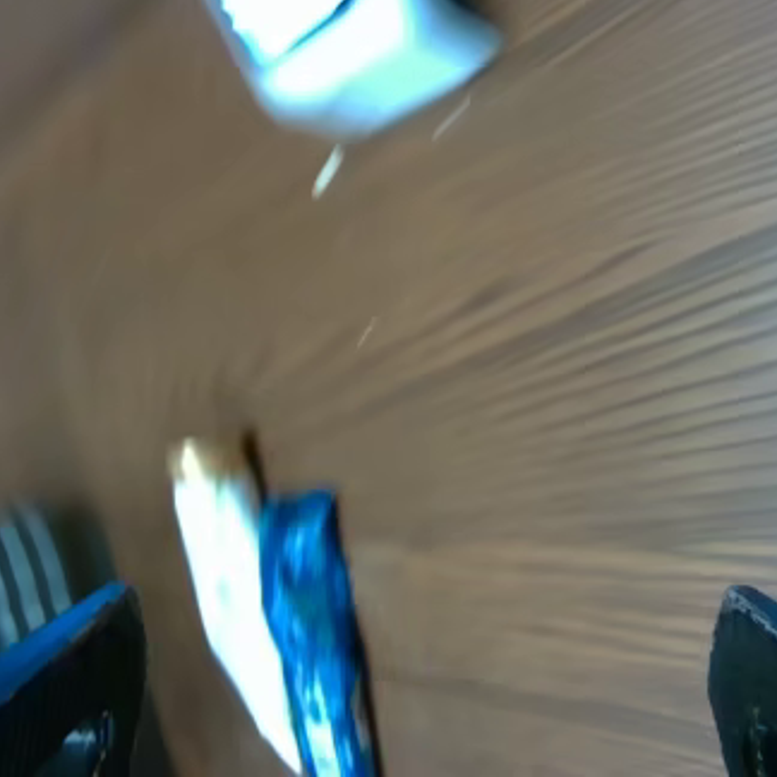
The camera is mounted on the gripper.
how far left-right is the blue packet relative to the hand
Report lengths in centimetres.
7.1 to the left
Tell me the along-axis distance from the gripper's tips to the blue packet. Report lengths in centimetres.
27.8
